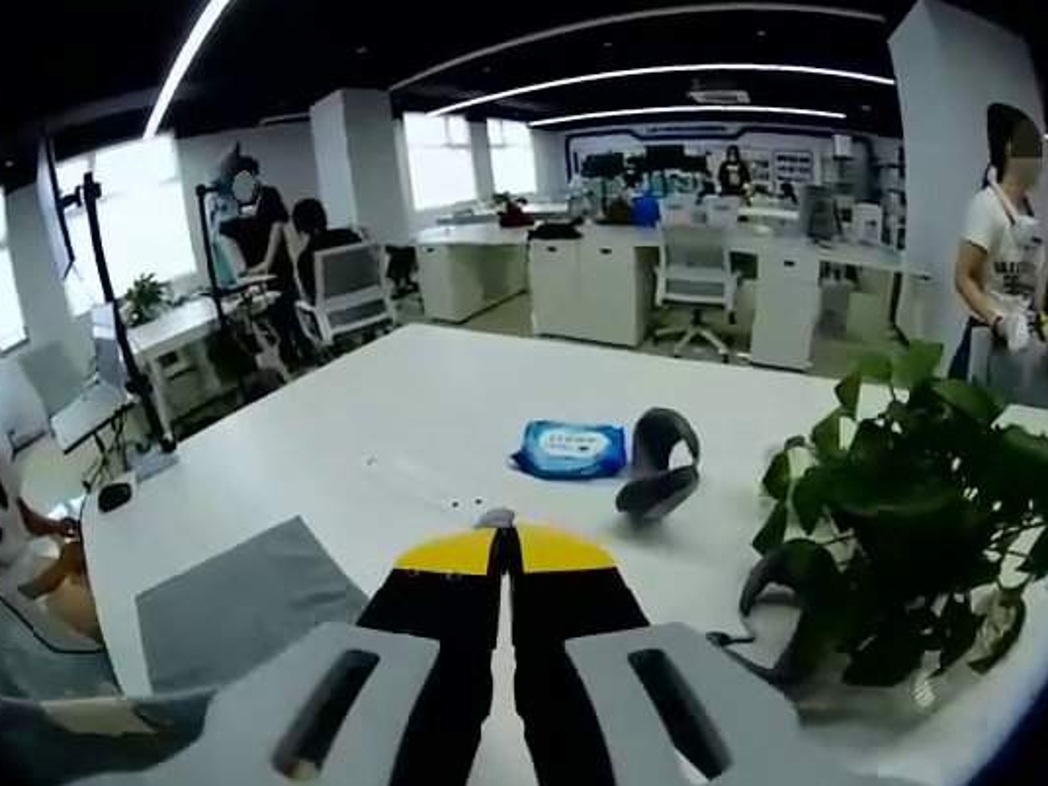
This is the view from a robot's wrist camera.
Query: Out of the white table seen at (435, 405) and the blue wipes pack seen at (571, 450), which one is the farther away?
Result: the white table
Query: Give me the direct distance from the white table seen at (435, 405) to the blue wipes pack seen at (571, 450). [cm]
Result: about 34.0 centimetres
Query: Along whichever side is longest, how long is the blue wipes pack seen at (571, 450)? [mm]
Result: about 172 millimetres
